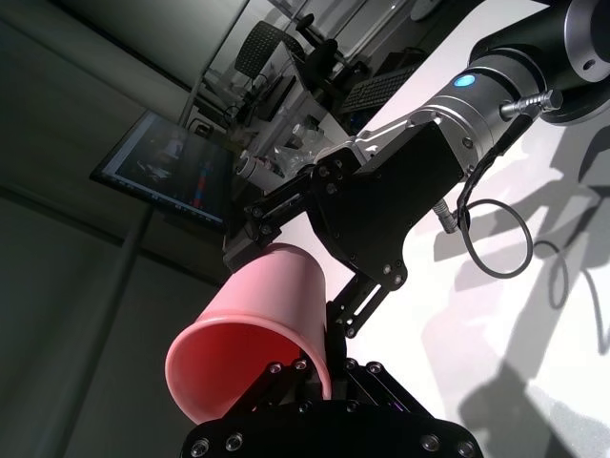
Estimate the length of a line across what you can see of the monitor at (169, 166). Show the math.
True span ~ 36.3 cm
Endpoints: (117, 143), (229, 193)
Span in the image = sqrt((229 - 117)**2 + (193 - 143)**2) = 123 px
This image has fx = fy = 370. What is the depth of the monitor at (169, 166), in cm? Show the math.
Distance from the camera = focal length * true span / span in the image = 370 * 36.3 / 123 = 109.2 cm
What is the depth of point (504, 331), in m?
0.323
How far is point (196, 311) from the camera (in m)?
1.317
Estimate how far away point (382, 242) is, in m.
0.213
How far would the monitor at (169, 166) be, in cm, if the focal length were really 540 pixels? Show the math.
Distance from the camera = focal length * true span / span in the image = 540 * 36.3 / 123 = 159.4 cm
